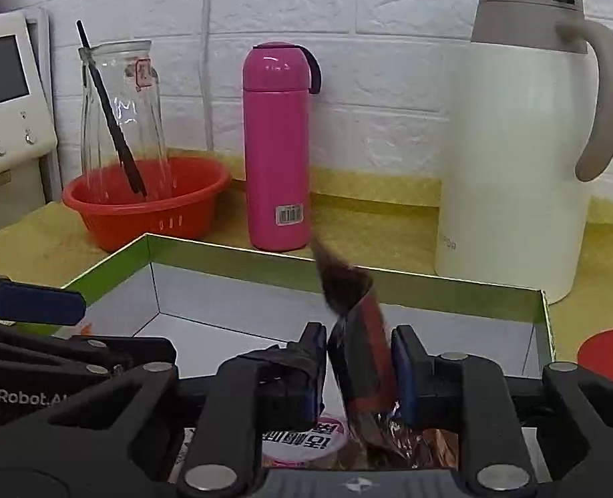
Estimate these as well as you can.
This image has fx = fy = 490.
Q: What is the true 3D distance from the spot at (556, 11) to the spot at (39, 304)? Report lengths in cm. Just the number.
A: 38.0
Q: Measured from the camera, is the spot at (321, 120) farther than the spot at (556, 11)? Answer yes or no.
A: yes
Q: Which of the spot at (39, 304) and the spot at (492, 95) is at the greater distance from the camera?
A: spot at (492, 95)
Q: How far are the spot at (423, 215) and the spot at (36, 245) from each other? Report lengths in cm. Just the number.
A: 43.0
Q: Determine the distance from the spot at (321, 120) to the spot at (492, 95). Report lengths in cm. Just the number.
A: 22.0
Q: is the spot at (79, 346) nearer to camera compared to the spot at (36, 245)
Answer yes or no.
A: yes
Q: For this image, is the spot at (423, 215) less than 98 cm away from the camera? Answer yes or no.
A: yes
